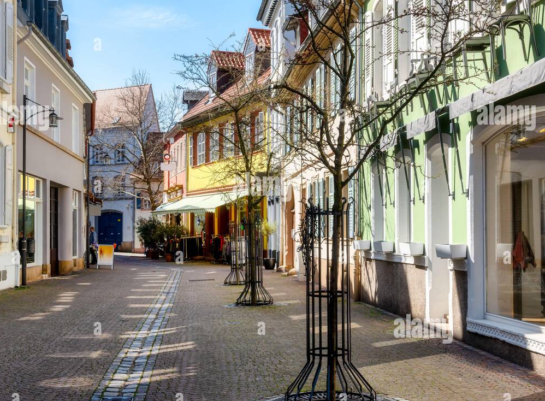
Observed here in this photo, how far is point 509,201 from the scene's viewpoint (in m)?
9.46

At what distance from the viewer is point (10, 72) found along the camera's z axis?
63.6 feet

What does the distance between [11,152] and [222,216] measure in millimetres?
20042

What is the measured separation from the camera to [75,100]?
97.8 ft

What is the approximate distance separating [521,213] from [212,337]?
455 cm

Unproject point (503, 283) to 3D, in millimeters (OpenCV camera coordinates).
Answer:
(2876, 1039, 9540)

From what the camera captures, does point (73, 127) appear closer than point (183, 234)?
Yes

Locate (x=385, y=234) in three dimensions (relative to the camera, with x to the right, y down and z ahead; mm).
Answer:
(2204, 654, 14874)

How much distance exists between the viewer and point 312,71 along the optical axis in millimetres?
23743

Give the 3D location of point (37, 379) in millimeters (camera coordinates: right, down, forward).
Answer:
(-2340, 1780, 7539)

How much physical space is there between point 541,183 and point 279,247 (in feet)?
70.1

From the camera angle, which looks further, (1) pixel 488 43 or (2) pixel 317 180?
(2) pixel 317 180

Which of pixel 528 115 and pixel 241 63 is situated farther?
pixel 241 63

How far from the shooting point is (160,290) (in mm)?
19428

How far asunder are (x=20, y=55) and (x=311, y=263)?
643 inches

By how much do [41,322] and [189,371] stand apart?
5003 millimetres

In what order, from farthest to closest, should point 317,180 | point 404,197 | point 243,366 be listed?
point 317,180
point 404,197
point 243,366

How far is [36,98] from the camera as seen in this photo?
22.9 meters

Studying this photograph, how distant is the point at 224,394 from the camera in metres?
6.93

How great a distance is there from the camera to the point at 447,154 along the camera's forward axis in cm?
1127

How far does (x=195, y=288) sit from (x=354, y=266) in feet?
16.5

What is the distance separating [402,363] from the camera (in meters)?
8.59

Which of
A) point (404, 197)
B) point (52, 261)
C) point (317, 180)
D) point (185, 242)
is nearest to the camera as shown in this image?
point (404, 197)
